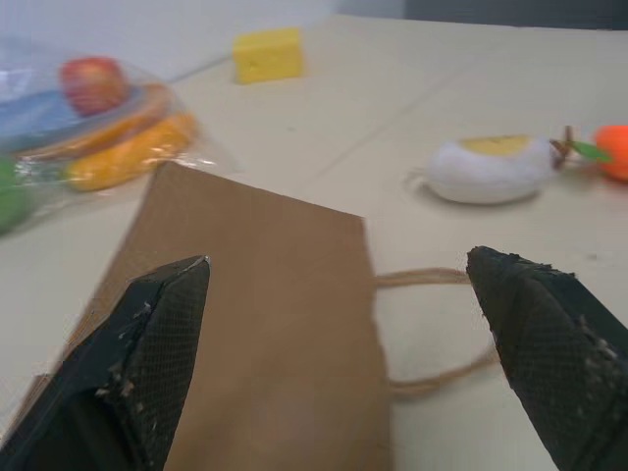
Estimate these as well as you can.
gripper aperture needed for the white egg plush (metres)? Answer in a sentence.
Width-wise, the white egg plush comes in at 0.050 metres.
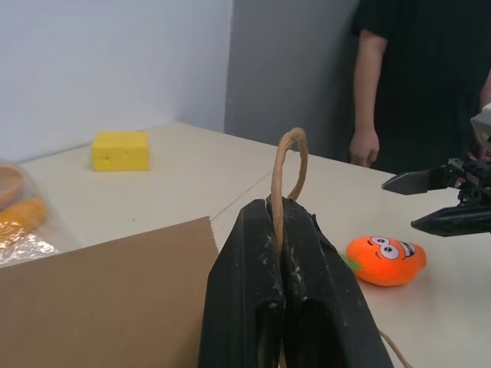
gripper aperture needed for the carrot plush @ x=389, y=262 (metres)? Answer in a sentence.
Width-wise, the carrot plush @ x=389, y=262 comes in at 0.052 metres.
